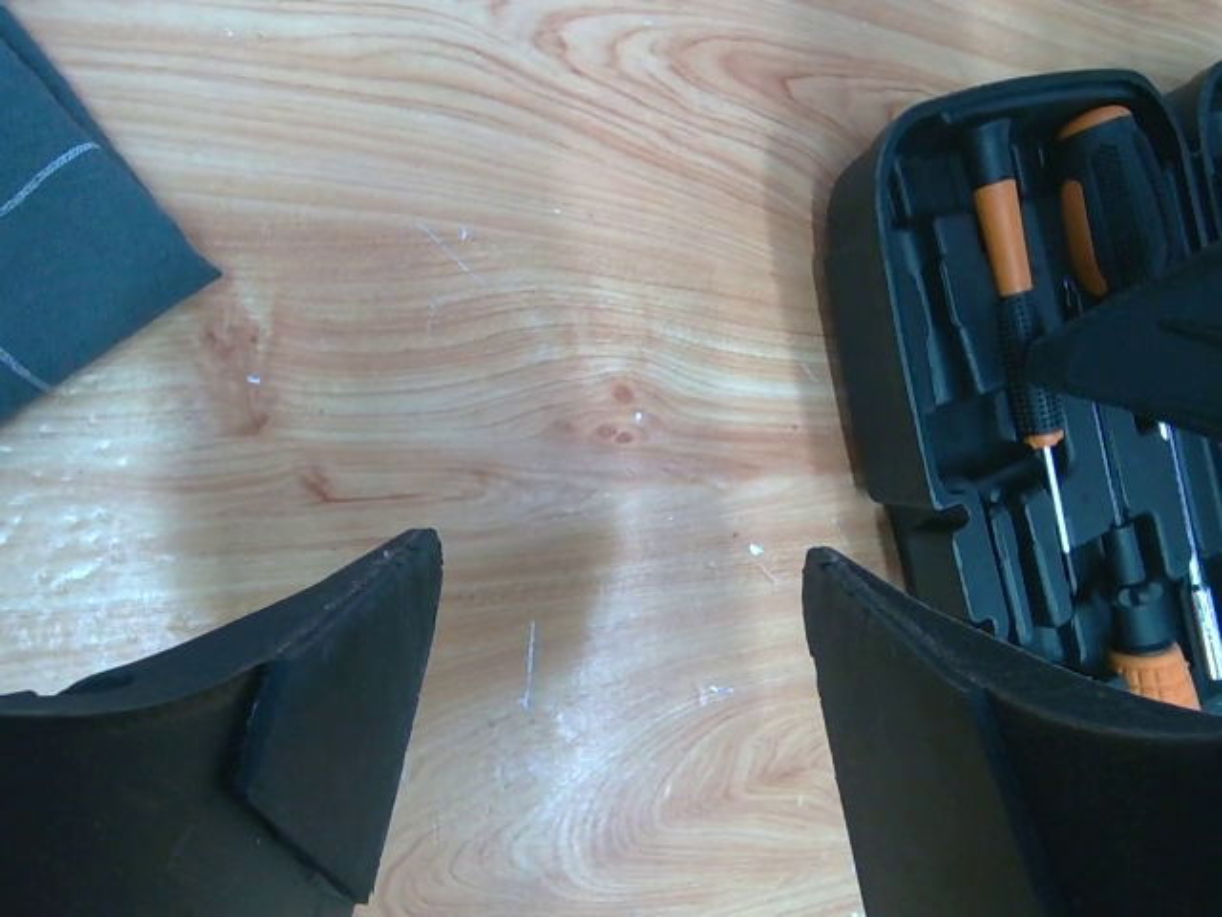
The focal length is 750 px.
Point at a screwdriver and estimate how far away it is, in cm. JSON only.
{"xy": [990, 167], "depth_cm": 21.0}
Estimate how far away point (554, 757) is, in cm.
18.5
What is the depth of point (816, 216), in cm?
22.4
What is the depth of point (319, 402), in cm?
16.6
